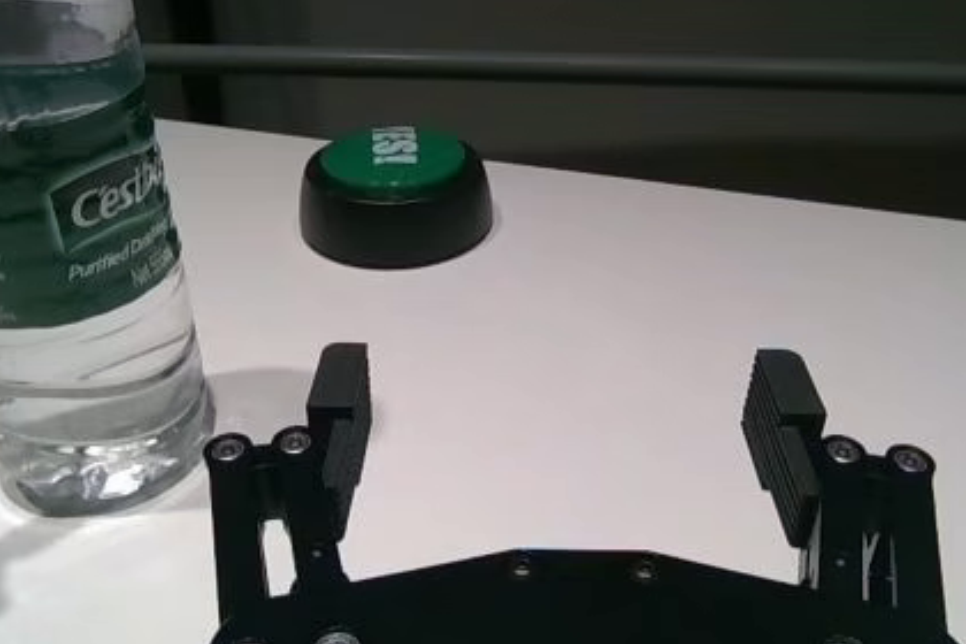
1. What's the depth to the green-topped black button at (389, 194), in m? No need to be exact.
0.37
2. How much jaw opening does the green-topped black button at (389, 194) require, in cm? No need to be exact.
8
